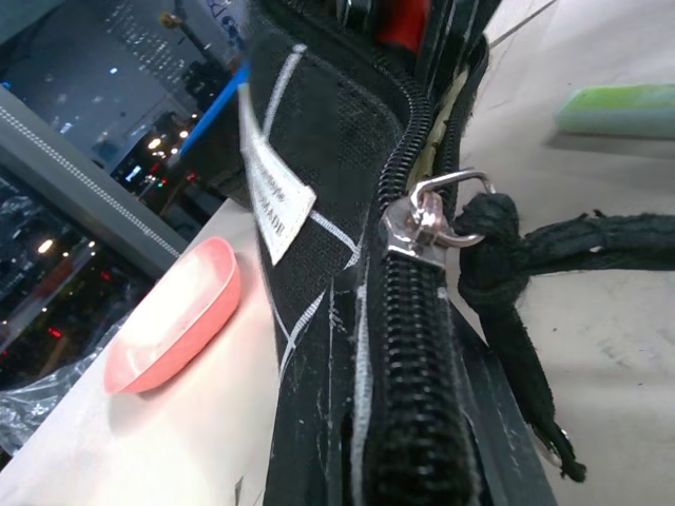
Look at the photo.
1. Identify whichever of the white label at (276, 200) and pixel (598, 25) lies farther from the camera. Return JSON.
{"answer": "pixel (598, 25)"}
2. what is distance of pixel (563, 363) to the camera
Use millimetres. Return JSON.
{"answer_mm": 144}
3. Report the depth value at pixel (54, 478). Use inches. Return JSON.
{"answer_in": 15.3}
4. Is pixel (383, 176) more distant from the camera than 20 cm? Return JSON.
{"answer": false}
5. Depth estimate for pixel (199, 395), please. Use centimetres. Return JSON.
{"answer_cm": 31.1}
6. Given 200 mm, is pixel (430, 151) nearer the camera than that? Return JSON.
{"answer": true}
